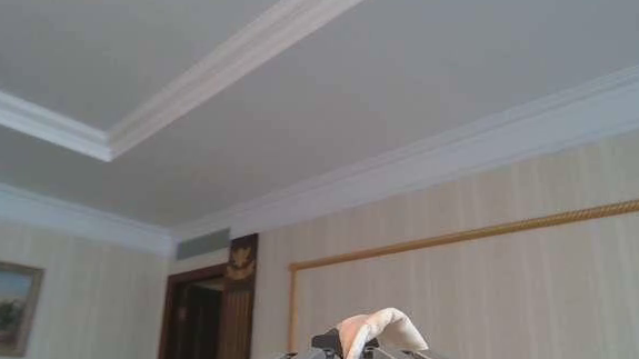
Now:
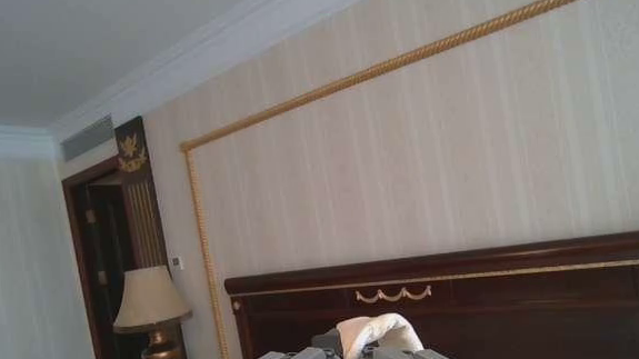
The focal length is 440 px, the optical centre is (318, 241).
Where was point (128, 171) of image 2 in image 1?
[233, 279]
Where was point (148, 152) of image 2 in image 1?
[256, 266]
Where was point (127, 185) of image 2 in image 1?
[228, 291]
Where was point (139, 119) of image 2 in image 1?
[255, 236]
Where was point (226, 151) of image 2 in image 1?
[332, 277]
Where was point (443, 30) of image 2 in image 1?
[565, 205]
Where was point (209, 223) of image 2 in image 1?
[301, 342]
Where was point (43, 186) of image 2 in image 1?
[151, 277]
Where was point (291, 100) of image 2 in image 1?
[406, 243]
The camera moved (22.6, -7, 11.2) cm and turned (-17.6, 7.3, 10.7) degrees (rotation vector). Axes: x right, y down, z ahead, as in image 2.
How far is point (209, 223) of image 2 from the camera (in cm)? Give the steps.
In image 1: (301, 342)
Lens distortion: small
Corrected for the turn = (301, 342) rotated by (17.6, -7.3, -10.7) degrees = (252, 213)
Parallax in x = 252 - 209 = 43 px
Pixels from centre = 252 - 318 = -66 px
Depth = (focal length * move right - pixels from centre * move ahead) / parallax = (440 * 22.6 - (-66) * 11.2) / 43 = (9944 - (-739.2)) / 43 = 10683.2 / 43 = 248.4 cm
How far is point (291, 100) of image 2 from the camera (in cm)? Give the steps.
In image 1: (406, 243)
Lens distortion: small
Corrected for the turn = (406, 243) rotated by (17.6, -7.3, -10.7) degrees = (338, 93)
Parallax in x = 338 - 291 = 47 px
Pixels from centre = 338 - 318 = 20 px
Depth = (focal length * move right - pixels from centre * move ahead) / parallax = (440 * 22.6 - 20 * 11.2) / 47 = (9944 - 224) / 47 = 9720 / 47 = 206.8 cm
